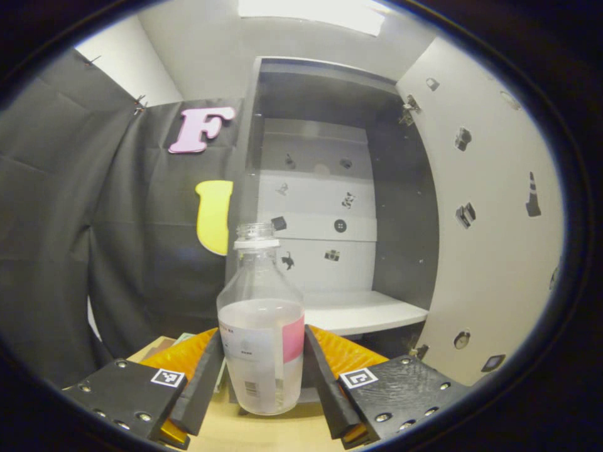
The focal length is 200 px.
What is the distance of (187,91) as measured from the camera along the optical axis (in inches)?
69.30

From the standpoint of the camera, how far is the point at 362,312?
36.8 centimetres

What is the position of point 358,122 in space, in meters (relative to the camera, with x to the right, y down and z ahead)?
(0.232, -0.434, 0.641)

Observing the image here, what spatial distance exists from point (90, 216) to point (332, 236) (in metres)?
1.068

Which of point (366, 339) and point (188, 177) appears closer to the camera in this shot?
point (366, 339)

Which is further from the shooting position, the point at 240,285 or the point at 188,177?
the point at 188,177

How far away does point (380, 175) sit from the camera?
606 millimetres

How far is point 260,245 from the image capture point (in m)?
0.126

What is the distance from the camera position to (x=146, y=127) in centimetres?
75.1

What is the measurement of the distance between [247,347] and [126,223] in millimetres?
906

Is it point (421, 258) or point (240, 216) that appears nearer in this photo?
point (240, 216)

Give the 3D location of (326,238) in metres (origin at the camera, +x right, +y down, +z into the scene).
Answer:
(0.077, 0.043, 0.600)

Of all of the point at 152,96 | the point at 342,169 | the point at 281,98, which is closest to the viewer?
the point at 281,98

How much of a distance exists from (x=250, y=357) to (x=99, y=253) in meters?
0.997

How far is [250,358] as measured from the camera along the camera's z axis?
0.316ft

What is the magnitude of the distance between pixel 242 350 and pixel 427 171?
18.80 inches

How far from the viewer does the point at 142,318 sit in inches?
23.74

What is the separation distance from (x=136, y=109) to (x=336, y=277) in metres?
1.574

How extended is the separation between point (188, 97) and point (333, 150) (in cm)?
264.6

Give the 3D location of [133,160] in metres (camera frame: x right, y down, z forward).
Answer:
(-0.817, -0.390, 0.691)

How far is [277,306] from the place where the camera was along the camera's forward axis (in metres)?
0.108

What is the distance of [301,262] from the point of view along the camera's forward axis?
57.9 centimetres

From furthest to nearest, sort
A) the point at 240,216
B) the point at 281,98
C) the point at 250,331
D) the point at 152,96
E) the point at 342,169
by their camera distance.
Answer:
the point at 152,96, the point at 342,169, the point at 281,98, the point at 240,216, the point at 250,331
